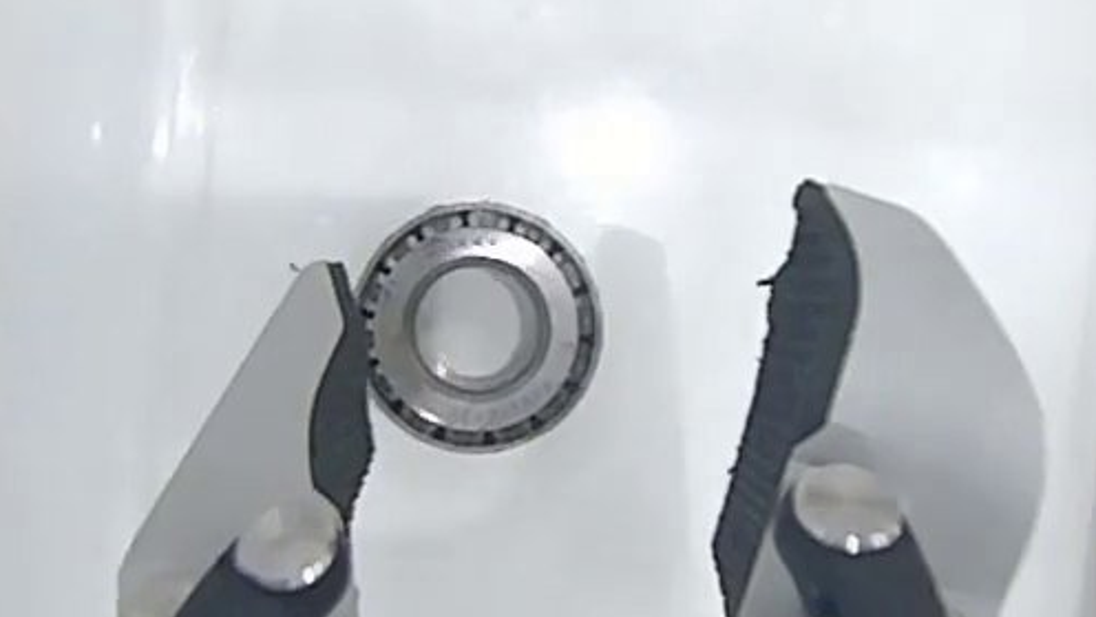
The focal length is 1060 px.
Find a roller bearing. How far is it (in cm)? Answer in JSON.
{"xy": [485, 346], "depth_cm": 16.5}
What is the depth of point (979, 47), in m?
0.175
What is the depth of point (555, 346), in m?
0.163
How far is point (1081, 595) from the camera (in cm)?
18.0
